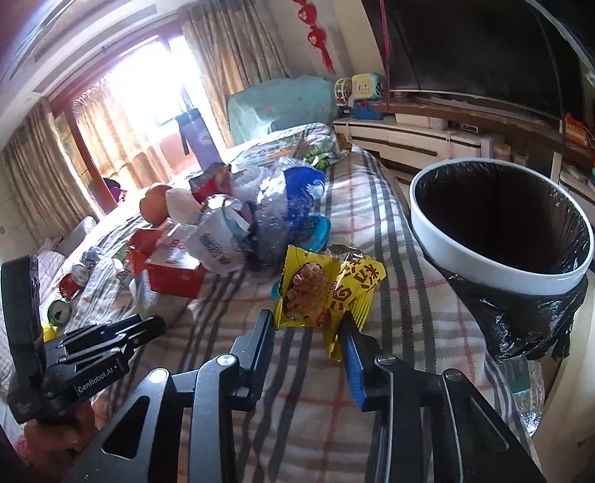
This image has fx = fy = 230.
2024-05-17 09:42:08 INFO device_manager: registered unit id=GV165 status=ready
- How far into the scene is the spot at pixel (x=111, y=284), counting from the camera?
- 26.7 cm
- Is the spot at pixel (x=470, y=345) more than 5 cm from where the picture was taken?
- Yes
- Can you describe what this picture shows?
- Black gripper jaws hold a yellow packet in a room with curtained windows, with a pile of wrappers and boxes on a checked cloth and a lined bin to the right.
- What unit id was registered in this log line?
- The registered unit id was GV165.
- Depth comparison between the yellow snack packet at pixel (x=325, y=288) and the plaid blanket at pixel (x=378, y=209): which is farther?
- The plaid blanket
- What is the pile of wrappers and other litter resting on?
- The pile is resting on a checked cloth cover spread over a flat surface.
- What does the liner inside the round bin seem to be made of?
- The liner seems to be made of thin black plastic.
